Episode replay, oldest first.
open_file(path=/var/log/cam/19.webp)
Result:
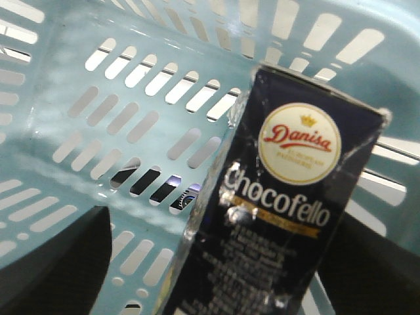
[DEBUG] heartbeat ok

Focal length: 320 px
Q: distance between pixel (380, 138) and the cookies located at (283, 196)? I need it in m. About 0.081 meters.
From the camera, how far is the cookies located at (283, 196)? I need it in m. About 0.093 meters.
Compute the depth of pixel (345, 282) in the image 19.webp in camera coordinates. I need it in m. About 0.098 meters.
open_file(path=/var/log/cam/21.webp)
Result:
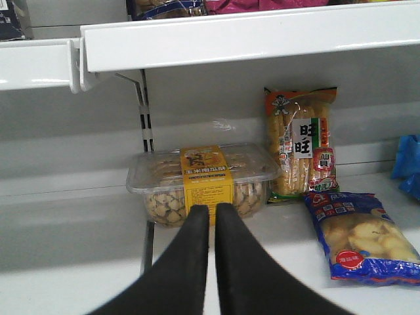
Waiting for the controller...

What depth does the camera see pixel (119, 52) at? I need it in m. About 0.214 meters.
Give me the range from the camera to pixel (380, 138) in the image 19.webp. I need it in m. About 0.148 meters.
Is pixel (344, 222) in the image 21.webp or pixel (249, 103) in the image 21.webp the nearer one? Pixel (344, 222) in the image 21.webp.
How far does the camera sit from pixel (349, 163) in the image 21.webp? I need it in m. About 0.667 meters.
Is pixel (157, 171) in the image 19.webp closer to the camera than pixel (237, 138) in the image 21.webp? Yes.
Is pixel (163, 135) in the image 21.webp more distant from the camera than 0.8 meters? No.
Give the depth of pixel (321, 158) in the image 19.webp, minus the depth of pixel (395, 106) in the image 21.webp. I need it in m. -0.547 meters.
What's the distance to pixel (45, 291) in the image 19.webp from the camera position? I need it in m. About 0.076 meters.
